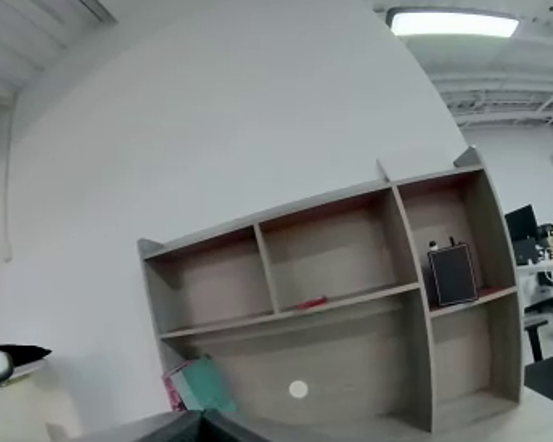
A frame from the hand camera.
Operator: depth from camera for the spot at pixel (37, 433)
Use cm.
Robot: 30.5
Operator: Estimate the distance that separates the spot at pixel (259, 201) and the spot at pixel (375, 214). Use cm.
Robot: 31.1
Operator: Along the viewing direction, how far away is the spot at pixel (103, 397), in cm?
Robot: 56.7
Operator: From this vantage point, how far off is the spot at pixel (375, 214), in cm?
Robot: 67.0
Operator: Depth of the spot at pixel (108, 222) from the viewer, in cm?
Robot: 74.2
